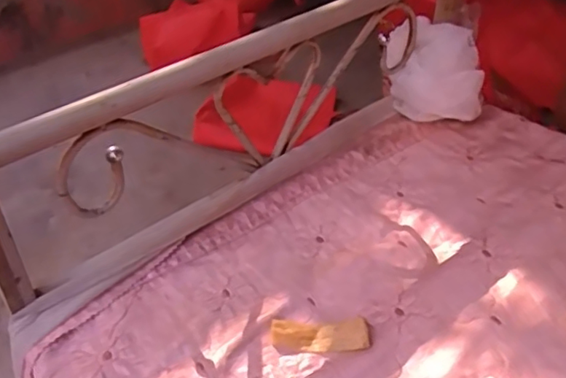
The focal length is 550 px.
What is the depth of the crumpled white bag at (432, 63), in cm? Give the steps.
Endpoints: (424, 16), (424, 122)
True span ≈ 16.3 cm
Apparent span = 122 - 16 = 106 px
Depth = focal length · true span / apparent span = 550 · 16.3 / 106 = 84.6 cm
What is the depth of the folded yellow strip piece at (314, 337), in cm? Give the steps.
Endpoints: (270, 336), (369, 333)
True span ≈ 10.4 cm
Apparent span = √((369 - 270)² + (336 - 333)²) = 99 px
Depth = focal length · true span / apparent span = 550 · 10.4 / 99 = 57.8 cm
